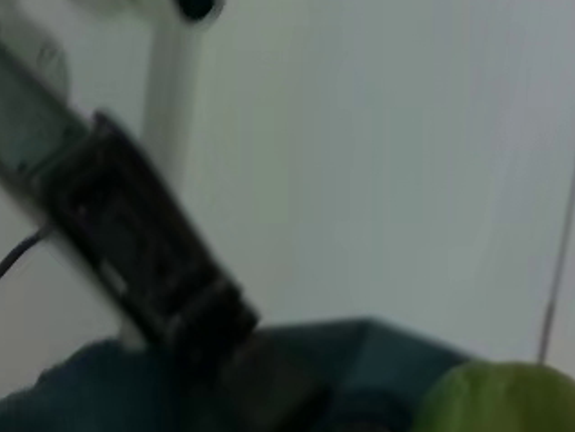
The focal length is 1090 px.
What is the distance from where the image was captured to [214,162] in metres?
1.15

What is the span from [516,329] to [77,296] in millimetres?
995

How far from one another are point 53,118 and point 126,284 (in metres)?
0.05

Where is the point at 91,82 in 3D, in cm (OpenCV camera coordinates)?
(-24.8, -16.9, 137.9)

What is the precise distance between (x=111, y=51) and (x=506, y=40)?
0.80 meters

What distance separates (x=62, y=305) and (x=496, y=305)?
98.6cm

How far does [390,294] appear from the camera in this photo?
2.531 feet

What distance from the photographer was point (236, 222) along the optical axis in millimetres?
1075

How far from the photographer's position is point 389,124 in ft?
2.59

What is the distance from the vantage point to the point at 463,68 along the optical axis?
69.9 cm

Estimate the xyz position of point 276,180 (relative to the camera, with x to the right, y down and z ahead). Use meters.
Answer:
(-0.010, -0.032, 0.988)

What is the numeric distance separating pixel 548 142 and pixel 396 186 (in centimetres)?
17.3

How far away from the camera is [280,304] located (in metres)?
0.96

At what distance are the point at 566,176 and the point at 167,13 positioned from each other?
27.6cm

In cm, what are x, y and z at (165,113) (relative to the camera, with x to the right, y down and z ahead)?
(-15.5, -13.1, 139.5)

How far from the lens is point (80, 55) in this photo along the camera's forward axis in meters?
1.37

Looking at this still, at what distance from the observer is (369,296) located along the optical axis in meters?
0.80

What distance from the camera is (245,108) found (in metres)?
1.07
